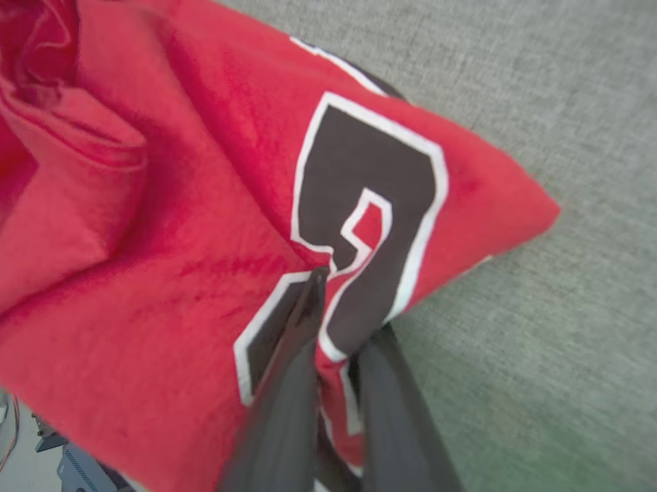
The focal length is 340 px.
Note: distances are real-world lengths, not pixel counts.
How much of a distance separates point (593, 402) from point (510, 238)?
0.05 meters

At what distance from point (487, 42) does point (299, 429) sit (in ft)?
0.32

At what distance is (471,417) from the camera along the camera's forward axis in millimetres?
89

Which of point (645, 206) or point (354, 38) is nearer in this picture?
point (645, 206)

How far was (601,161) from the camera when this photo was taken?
76 mm

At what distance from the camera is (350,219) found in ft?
0.28

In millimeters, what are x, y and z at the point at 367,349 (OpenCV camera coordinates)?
(8, 22, 71)

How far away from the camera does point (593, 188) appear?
0.252ft

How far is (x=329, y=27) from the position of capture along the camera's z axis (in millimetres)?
100

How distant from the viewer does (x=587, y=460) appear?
79 millimetres

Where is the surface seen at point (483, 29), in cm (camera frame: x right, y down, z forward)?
(4.0, -5.6, 8.5)

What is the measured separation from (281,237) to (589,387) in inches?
3.38

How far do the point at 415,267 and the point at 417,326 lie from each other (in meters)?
0.03

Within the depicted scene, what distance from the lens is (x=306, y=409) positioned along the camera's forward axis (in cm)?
6.0

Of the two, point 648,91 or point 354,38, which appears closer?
point 648,91

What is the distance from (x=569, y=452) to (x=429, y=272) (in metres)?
0.06

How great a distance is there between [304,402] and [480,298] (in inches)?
2.07

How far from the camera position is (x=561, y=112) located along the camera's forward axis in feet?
0.26

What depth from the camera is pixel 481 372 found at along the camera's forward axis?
0.287 feet

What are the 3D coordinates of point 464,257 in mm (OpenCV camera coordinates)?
(28, 2, 69)
